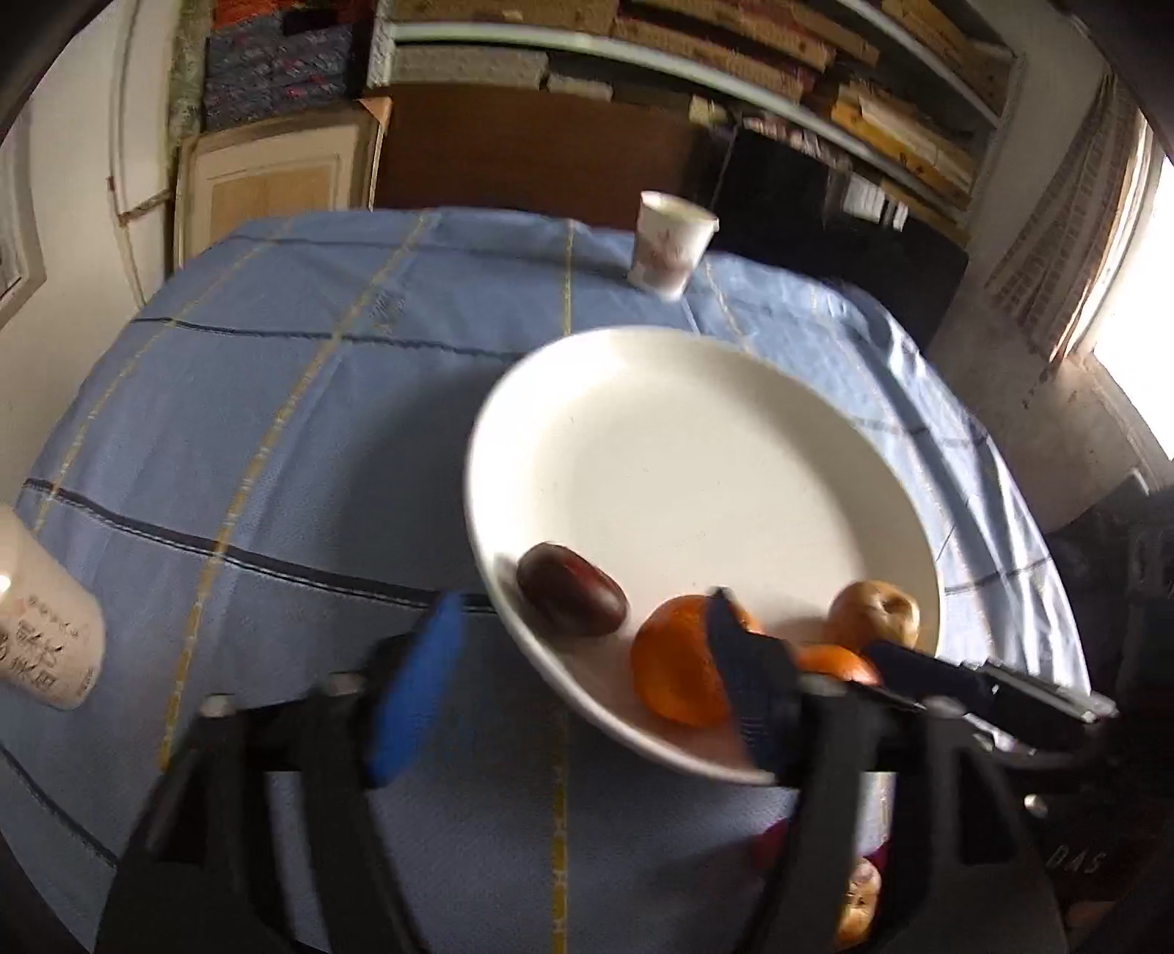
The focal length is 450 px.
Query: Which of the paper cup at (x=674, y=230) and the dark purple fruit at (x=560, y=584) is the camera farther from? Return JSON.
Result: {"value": "paper cup"}
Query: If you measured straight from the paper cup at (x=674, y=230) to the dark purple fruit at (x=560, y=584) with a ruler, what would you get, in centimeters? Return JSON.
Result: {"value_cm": 32.2}
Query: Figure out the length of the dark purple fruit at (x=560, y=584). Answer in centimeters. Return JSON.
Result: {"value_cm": 4.0}
